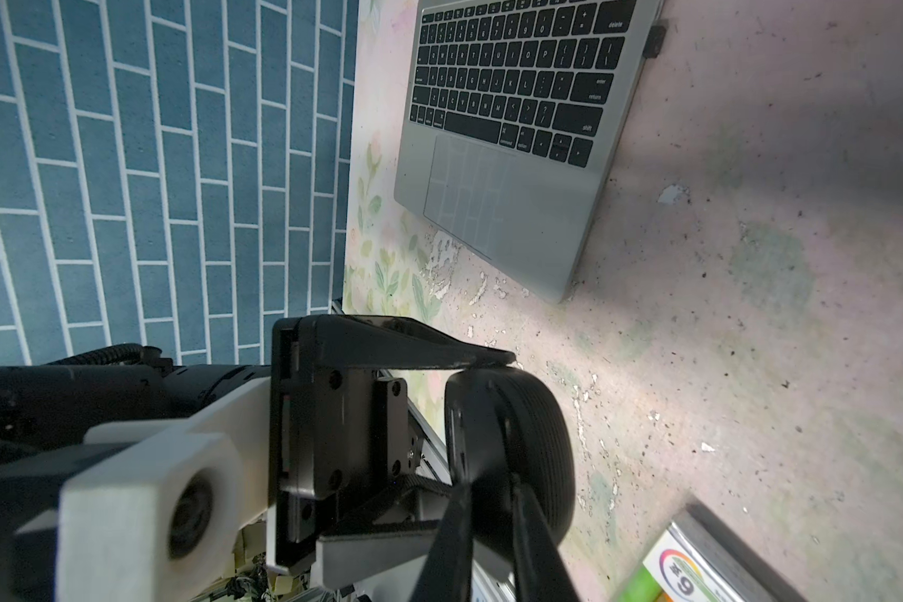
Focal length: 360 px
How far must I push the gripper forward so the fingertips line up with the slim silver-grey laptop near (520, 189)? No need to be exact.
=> 24 cm
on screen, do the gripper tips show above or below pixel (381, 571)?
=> above
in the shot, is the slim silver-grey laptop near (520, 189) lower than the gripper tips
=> no
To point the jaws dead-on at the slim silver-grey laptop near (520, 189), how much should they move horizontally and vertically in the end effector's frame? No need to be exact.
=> 3 cm to the right; 3 cm up
